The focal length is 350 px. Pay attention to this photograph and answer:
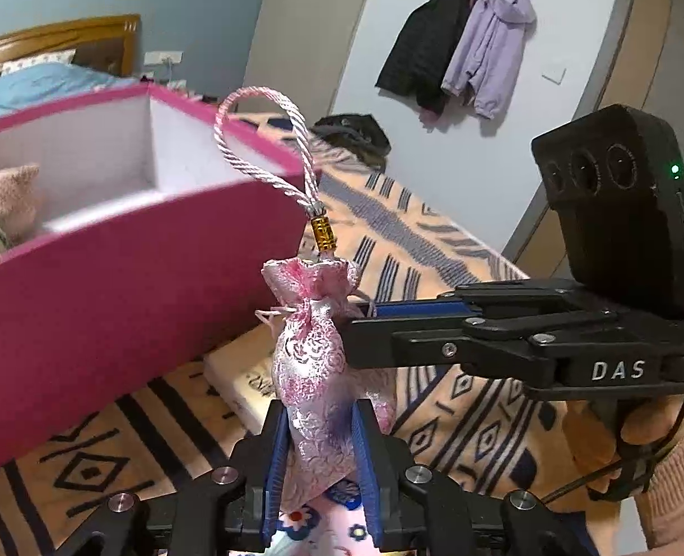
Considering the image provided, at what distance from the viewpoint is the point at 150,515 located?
0.055 metres

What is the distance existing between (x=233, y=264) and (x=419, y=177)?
1.527 metres

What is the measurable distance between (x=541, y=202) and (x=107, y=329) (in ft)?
4.791

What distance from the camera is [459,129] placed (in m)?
1.351

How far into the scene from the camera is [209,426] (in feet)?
0.509

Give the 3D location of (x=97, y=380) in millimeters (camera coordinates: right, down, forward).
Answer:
(-115, 45, 127)

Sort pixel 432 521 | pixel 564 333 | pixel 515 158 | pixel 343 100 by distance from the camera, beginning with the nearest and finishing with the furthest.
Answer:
1. pixel 432 521
2. pixel 564 333
3. pixel 515 158
4. pixel 343 100

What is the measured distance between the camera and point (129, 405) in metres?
0.146

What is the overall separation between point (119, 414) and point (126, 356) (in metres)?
0.035

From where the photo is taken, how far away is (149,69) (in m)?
1.595

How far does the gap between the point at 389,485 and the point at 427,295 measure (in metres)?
0.250

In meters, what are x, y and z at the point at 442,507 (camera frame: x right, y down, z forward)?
(0.023, 0.049, 0.061)

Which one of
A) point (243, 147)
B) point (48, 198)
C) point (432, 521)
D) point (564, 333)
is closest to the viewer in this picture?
point (432, 521)

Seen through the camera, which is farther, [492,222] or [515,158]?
[492,222]

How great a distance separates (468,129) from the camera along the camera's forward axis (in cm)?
132.5

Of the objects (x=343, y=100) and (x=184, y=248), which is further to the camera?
(x=343, y=100)

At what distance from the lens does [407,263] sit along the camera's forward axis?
33.7 centimetres

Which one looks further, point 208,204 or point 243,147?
point 243,147

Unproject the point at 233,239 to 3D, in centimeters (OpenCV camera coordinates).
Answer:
(-4.9, -1.9, 15.3)

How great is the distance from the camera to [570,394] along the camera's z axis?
3.44 inches

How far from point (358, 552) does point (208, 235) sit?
0.481 ft

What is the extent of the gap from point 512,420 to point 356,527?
16.0 centimetres

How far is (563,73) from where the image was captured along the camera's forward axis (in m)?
0.965
